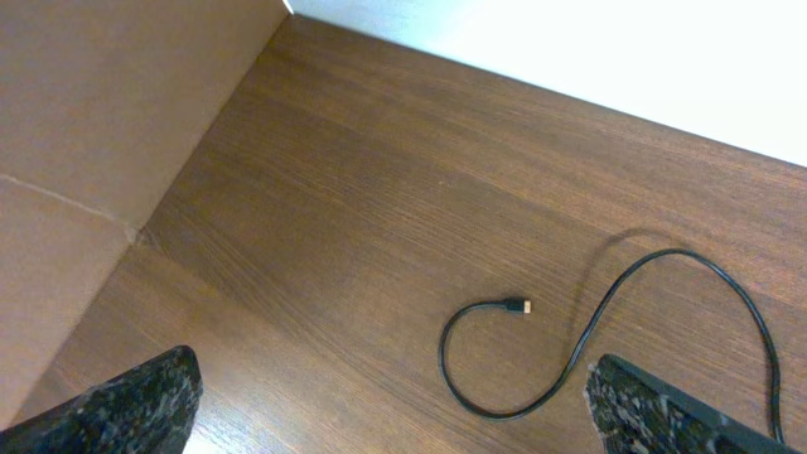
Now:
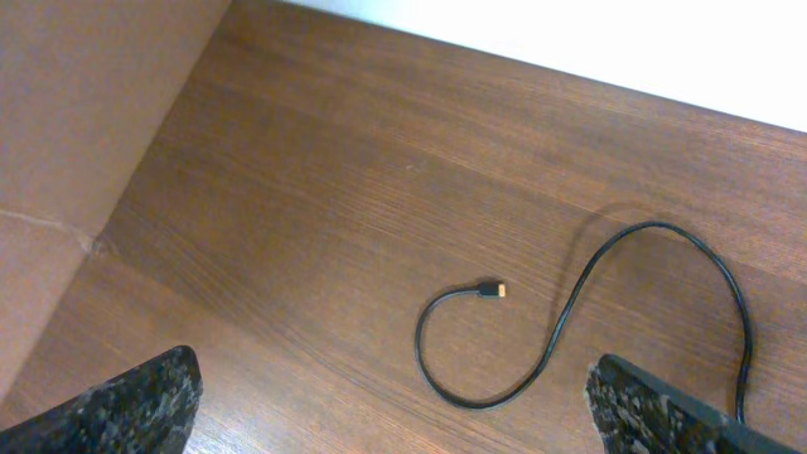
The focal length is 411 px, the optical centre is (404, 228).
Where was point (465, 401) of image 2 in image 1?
[485, 410]
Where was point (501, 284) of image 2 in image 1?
[527, 301]
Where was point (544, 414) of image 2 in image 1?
[560, 426]
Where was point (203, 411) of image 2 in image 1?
[229, 402]
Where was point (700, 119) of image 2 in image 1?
[722, 154]
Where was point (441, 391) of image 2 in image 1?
[461, 398]
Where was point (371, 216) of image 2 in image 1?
[402, 226]
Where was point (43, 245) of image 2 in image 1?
[93, 233]
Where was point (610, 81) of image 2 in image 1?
[637, 114]
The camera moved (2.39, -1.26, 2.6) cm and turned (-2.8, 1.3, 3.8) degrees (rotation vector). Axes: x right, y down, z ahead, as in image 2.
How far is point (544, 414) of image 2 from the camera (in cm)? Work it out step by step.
In image 1: (560, 426)
Lens distortion: small
With the camera's turn undone = (560, 426) rotated by (2.8, -1.3, -3.8) degrees = (558, 390)
Disparity in y = 390 - 414 = -24 px
Pixels from centre = 390 - 228 = 162 px
Depth = (focal length × move down - pixels from centre × move ahead) / disparity = (411 × (-1.26) - 162 × 2.6) / (-24) = (-517.86 - 421.2) / (-24) = -939.06 / (-24) = 39.1 cm
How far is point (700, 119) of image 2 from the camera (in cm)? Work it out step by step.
In image 1: (722, 154)
Lens distortion: small
With the camera's turn undone = (722, 154) rotated by (2.8, -1.3, -3.8) degrees = (705, 114)
Disparity in x = 705 - 700 = 5 px, too small to triangulate
Depth ≈ 43.1 cm
